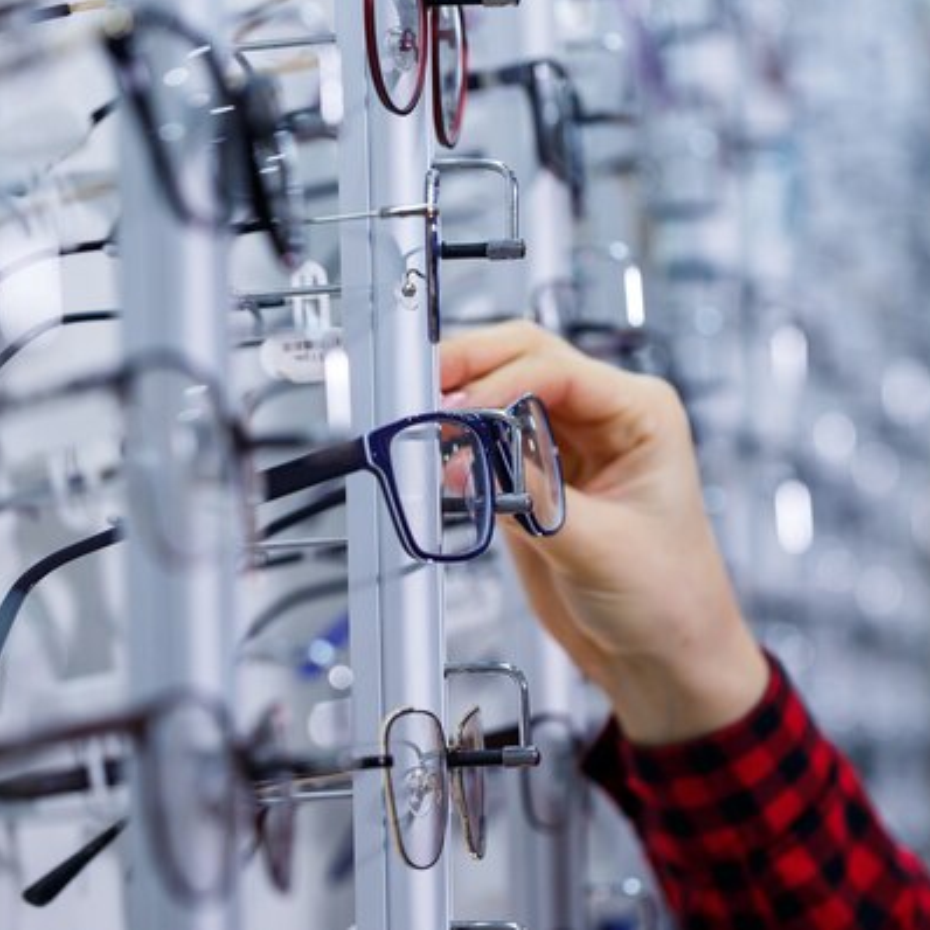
<question>Let me check the distance from the eyeglass lens located at <192, 797> to the eyeglasses located at <412, 494>. Answer in mm. Number only.</question>
<answer>143</answer>
<question>What's the depth to the eyeglasses located at <412, 494>? Answer in mm. Number only.</question>
<answer>727</answer>
<question>Depth-wise, point <405, 685> or point <164, 213>: which comes first?</question>
<answer>point <164, 213></answer>
<question>Report the depth value at the eyeglass lens located at <192, 797>. Answer in mm. Number only.</question>
<answer>605</answer>
<question>Give me the depth of point <328, 730>. Answer in mm. Number only.</question>
<answer>928</answer>
<question>Find the distance between point <604, 793> and the camera. Answer in mm. Number only.</question>
<answer>1037</answer>
